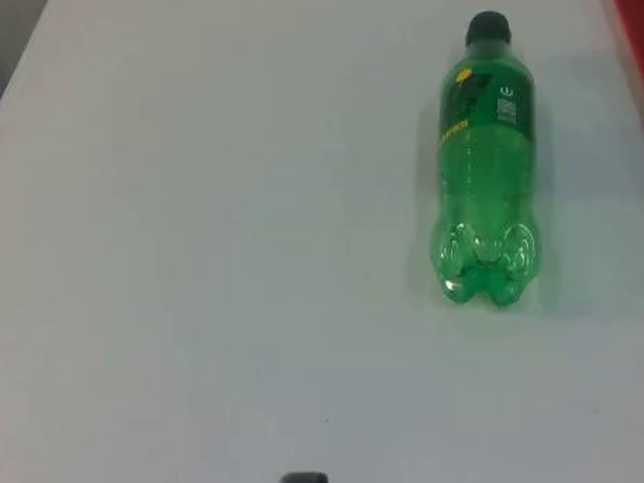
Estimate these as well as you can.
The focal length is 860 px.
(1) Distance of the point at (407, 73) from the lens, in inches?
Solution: 25.6 in
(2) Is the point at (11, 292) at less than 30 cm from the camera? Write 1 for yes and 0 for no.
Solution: 0
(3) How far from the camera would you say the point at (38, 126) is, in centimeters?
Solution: 63.3 cm
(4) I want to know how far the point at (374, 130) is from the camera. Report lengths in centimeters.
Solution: 60.8 cm
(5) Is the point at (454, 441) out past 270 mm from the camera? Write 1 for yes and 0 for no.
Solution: 1
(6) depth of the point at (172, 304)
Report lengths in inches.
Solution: 20.2 in
